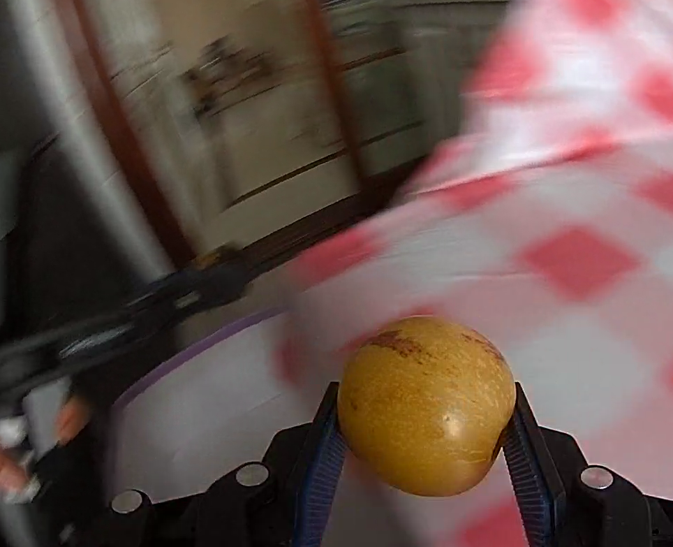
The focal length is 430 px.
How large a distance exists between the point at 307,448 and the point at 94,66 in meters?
1.402

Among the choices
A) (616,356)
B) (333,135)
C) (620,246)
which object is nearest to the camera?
(616,356)

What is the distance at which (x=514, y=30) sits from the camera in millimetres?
271

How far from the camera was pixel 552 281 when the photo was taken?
21.0 cm

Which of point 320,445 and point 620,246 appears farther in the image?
point 620,246

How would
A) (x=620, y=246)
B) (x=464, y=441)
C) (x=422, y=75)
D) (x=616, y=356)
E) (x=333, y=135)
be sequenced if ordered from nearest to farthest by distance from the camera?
(x=464, y=441)
(x=616, y=356)
(x=620, y=246)
(x=422, y=75)
(x=333, y=135)

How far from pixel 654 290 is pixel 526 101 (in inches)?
6.95

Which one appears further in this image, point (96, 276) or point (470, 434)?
point (96, 276)

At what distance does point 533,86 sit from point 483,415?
0.287 m

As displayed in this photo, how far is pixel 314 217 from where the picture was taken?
1729 mm

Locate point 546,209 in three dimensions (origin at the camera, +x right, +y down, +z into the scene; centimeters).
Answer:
(13.7, -4.3, 25.7)

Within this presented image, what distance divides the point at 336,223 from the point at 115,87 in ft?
3.154

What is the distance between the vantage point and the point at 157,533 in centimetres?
6.7

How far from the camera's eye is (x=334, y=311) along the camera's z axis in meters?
0.246

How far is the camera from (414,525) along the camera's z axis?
5.51 inches

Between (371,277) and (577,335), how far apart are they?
0.124m

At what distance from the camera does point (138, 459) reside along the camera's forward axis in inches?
16.04

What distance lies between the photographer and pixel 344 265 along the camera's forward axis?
0.276m

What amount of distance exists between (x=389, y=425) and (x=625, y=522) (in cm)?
5.4

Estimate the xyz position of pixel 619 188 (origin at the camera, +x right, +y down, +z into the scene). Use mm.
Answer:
(197, -64, 253)

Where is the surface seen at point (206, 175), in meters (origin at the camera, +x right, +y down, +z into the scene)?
(-0.828, -0.601, 2.561)

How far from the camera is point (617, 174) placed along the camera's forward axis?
266mm

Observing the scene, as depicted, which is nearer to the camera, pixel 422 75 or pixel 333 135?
pixel 422 75
